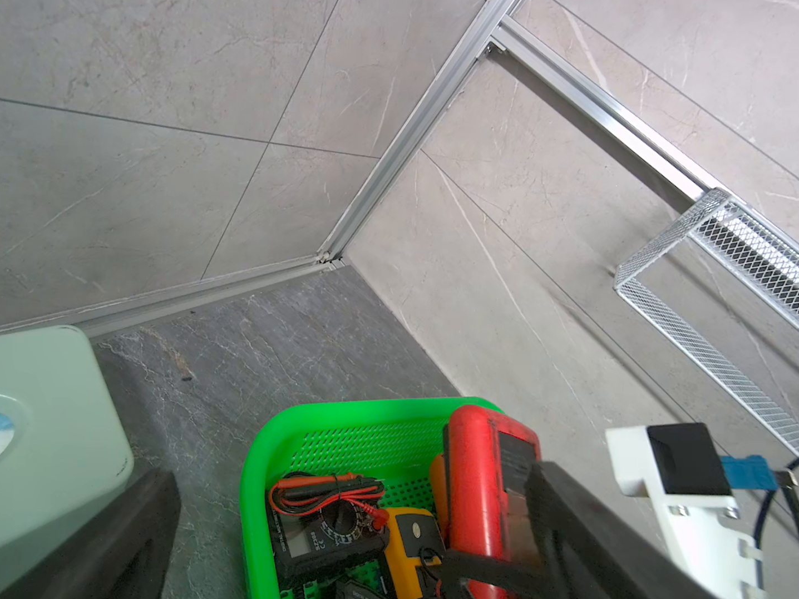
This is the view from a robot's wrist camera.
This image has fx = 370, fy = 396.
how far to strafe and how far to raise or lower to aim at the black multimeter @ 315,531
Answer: 30 millimetres to the left, 217 millimetres down
